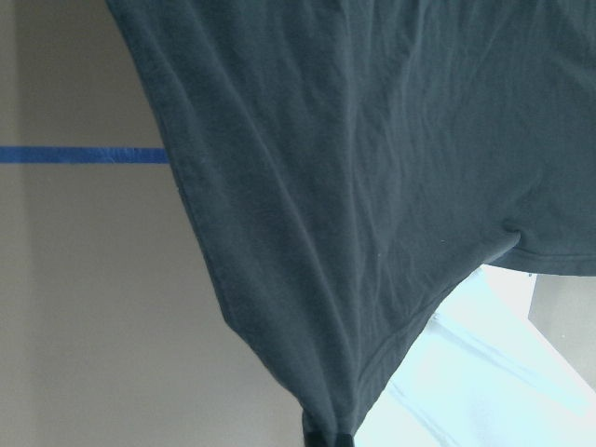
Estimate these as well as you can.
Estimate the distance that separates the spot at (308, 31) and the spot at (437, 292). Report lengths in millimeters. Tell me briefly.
About 195 mm.
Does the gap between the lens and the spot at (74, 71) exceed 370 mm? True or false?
false
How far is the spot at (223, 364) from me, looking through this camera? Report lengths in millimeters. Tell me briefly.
Roughly 335 mm from the viewpoint.
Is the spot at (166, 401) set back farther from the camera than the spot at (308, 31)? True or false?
true
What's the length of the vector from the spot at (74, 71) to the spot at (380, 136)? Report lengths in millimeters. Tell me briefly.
About 189 mm apart.
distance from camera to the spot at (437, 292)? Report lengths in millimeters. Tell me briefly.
The camera is 309 mm from the spot at (437, 292).
